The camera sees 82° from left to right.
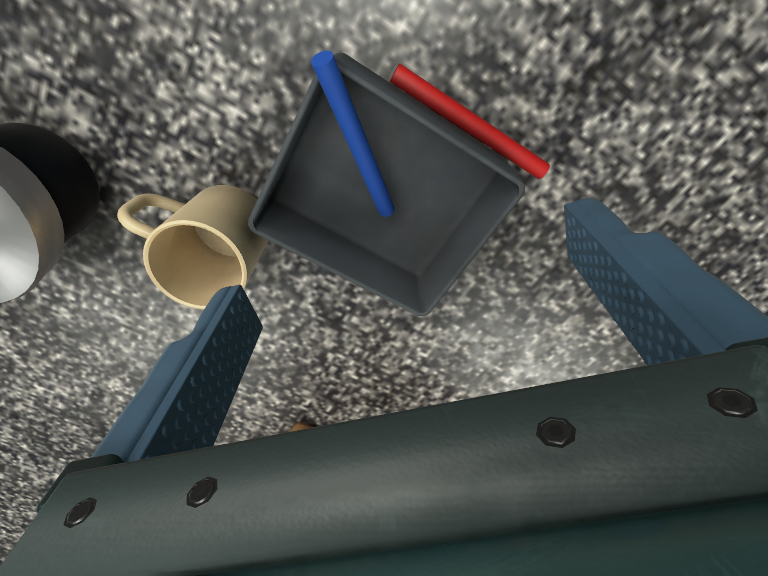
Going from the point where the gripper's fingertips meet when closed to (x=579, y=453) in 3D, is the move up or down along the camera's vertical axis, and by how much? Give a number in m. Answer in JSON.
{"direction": "down", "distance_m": 0.026}

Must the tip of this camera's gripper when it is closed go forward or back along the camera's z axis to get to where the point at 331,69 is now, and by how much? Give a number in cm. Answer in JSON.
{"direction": "forward", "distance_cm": 13.5}

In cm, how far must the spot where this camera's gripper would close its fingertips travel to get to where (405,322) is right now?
35.7

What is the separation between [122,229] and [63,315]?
0.150m

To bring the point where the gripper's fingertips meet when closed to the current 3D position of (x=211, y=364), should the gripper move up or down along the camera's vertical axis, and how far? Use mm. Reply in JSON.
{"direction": "down", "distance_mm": 28}

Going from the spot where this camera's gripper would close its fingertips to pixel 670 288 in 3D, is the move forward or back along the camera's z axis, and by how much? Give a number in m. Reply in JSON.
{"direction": "back", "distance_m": 0.061}

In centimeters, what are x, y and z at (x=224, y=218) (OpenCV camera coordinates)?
(-13.2, -5.7, 36.4)

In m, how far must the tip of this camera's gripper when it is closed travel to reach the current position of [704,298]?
0.088

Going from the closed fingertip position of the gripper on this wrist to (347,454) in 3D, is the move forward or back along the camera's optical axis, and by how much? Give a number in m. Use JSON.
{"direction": "back", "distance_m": 0.090}

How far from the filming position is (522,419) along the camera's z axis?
59mm

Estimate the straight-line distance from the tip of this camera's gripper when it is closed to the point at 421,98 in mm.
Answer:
265

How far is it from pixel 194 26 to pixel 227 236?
0.567 ft

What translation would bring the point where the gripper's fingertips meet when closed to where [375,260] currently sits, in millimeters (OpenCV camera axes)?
(-14, -21, 289)

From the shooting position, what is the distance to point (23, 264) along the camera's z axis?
340mm

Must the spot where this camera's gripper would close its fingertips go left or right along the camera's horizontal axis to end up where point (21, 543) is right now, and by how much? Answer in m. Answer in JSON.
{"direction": "left", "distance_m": 0.060}

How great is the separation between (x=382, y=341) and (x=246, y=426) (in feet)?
0.785

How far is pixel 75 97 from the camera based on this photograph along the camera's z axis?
38.5 cm

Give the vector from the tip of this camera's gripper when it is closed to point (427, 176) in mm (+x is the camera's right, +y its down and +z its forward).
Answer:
(35, -98, 259)

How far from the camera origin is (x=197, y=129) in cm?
39.8

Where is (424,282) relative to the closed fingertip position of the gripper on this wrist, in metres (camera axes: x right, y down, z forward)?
(0.035, 0.000, 0.293)
